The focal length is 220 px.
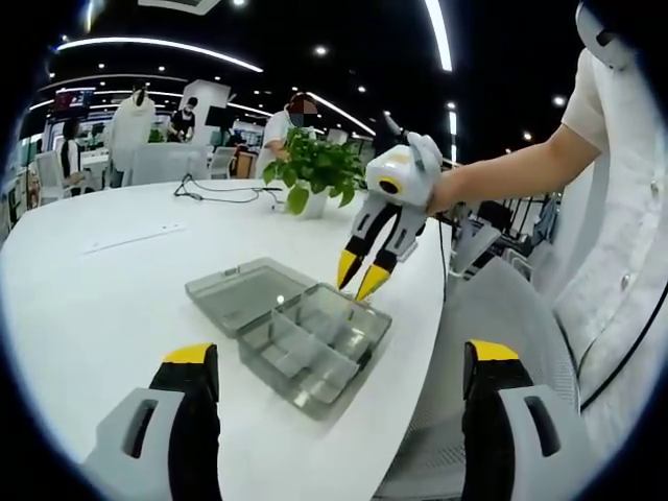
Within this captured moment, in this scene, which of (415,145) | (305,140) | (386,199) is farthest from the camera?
(305,140)

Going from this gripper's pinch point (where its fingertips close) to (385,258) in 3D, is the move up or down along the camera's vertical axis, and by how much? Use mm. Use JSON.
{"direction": "up", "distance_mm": 48}

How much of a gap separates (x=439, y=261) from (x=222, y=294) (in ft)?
2.200

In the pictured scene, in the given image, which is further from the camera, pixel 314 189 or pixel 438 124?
pixel 438 124

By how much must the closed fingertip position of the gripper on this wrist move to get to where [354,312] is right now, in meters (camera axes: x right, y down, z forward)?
(0.018, 0.029, 0.179)

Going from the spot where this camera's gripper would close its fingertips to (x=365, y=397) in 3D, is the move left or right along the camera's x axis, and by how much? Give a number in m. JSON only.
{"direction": "right", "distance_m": 0.026}

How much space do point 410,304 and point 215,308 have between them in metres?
0.340

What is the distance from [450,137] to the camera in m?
4.242

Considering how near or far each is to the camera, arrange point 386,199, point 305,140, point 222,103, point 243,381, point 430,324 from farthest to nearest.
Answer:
point 222,103 → point 305,140 → point 430,324 → point 386,199 → point 243,381

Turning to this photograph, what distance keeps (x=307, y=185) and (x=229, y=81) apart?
17.801 ft

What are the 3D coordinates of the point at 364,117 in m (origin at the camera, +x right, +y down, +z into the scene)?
(0.633, -3.240, 4.690)

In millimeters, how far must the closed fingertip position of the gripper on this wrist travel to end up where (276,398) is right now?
124

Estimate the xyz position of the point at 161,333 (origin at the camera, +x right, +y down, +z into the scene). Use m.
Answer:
(-0.211, 0.100, 0.183)

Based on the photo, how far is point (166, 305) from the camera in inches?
8.82

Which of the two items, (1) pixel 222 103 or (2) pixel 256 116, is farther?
(2) pixel 256 116

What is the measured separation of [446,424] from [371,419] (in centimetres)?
8.5

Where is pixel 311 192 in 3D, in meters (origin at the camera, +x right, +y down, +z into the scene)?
(-0.089, -0.185, 0.696)

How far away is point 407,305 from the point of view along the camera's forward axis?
1.307 ft

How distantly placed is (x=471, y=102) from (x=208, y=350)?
4.565 m

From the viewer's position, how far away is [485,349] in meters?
0.083

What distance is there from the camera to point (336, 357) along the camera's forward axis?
0.192m

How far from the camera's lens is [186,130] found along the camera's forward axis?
2808mm

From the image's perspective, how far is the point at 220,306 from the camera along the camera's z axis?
234mm

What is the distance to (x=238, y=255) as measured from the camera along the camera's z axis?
40.6 centimetres

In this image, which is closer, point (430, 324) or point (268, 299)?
point (268, 299)

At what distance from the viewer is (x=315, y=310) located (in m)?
0.311

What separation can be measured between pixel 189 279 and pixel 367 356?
0.944 ft
